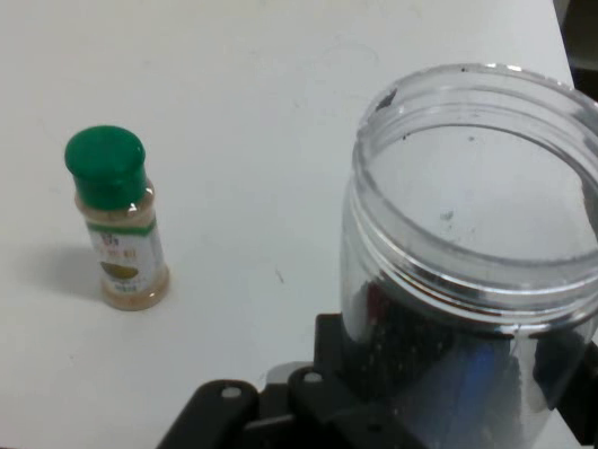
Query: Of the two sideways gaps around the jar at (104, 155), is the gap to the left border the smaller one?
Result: yes
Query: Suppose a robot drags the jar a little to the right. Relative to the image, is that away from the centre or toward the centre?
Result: toward the centre
